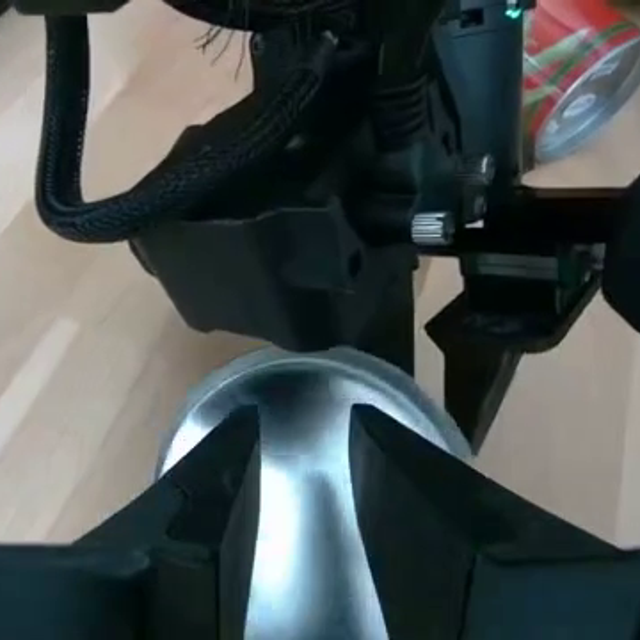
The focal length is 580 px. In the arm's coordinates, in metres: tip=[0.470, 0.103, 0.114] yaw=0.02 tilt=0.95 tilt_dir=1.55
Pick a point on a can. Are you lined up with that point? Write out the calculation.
Can: at (589, 50)
Where the gripper would land, going straight down: (260, 559)
Offset right in the image ~ 0.146 m
Offset up in the image ~ 0.205 m
Image right, in the arm's axes = (cos(yaw), sin(yaw)) = (cos(0.02), sin(0.02)) = (1.000, 0.020)
Image up, in the arm's axes = (-sin(yaw), cos(yaw)) = (-0.020, 1.000)
Move = offset right * image right + offset up * image up = 0.146 * (1.000, 0.020) + 0.205 * (-0.020, 1.000) = (0.142, 0.208) m
Target = tip + move = (0.470, 0.103) + (0.142, 0.208) = (0.612, 0.311) m
Length of the move = sqrt(0.142**2 + 0.208**2) = 0.252 m
Lined up (within 0.02 m)? 0.252 >= 0.02, so no
